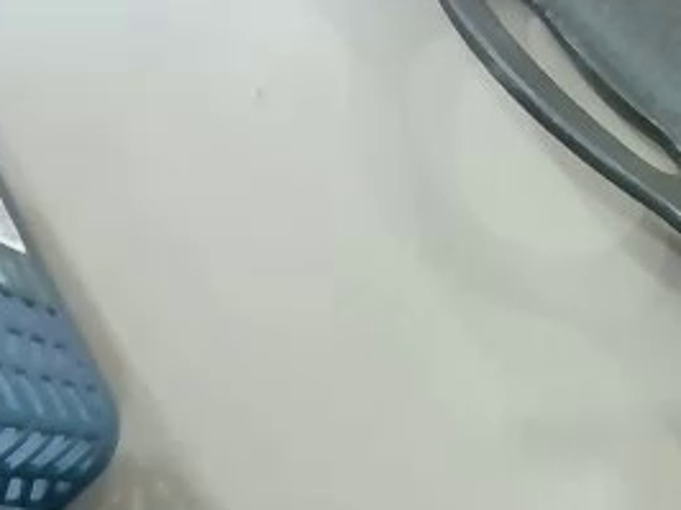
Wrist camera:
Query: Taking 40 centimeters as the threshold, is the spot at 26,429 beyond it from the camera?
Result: no
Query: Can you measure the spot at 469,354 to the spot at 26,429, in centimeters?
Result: around 12 centimeters
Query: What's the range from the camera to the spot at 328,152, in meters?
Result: around 0.28 meters
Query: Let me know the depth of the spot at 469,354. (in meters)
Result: around 0.25 meters
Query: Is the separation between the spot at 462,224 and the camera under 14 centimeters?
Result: no
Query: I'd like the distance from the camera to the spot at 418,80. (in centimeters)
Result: around 28 centimeters
